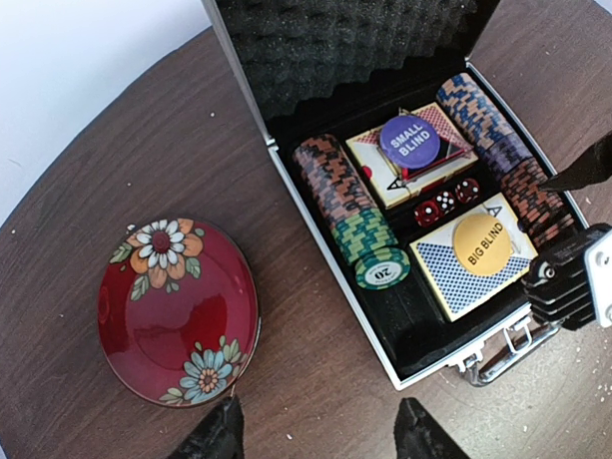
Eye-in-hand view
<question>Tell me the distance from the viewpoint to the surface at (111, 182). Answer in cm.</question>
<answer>31.5 centimetres</answer>
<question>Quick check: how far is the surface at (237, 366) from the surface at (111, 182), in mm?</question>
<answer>234 millimetres</answer>
